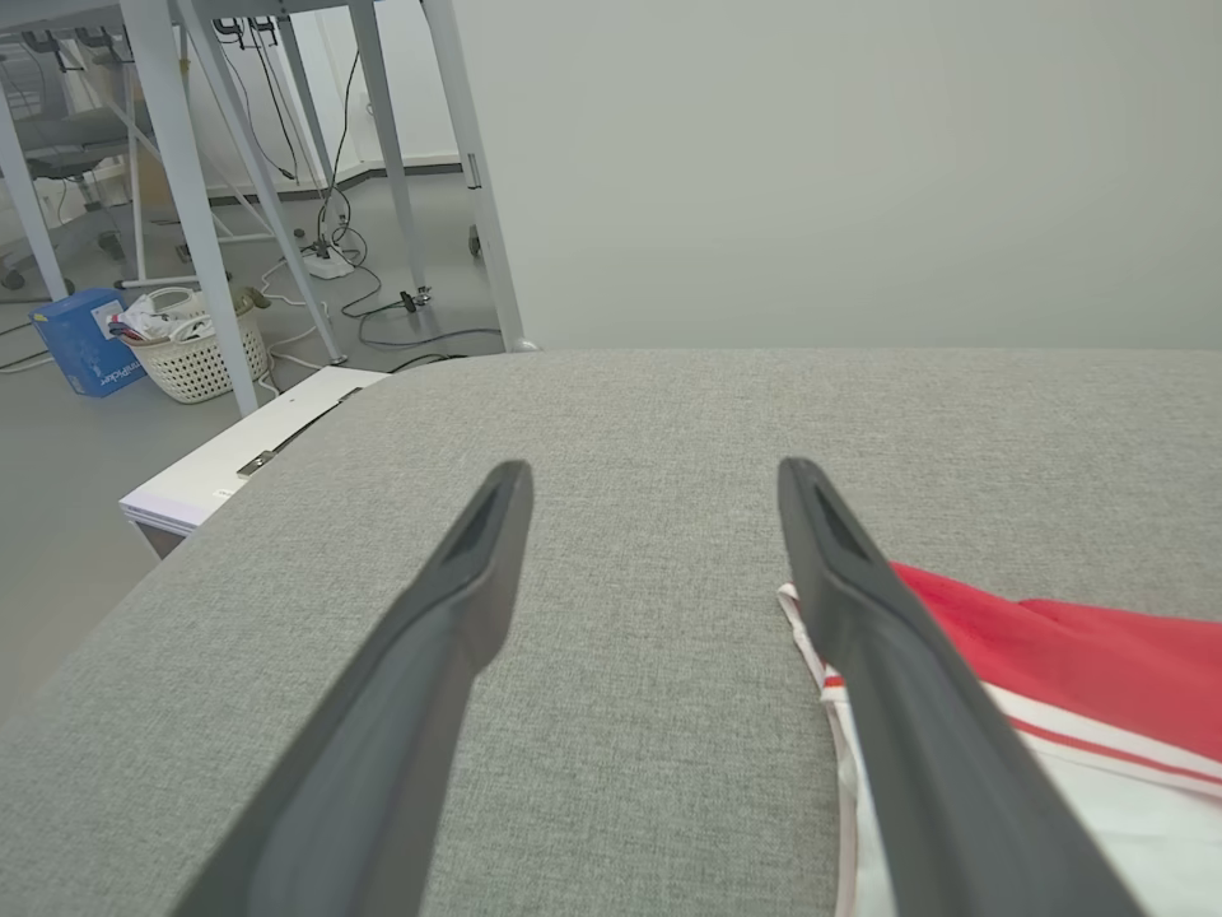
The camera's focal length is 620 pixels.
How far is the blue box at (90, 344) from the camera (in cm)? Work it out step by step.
True size ≈ 22.8 cm
Opposite edges: (70, 296), (111, 392)
Size in the image = √((111 − 70)² + (392 − 296)²) = 104 px
Depth = focal length × true size / size in the image = 620 × 22.8 / 104 = 135.9 cm
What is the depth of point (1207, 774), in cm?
16.0
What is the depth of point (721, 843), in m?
0.177
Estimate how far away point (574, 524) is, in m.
0.291
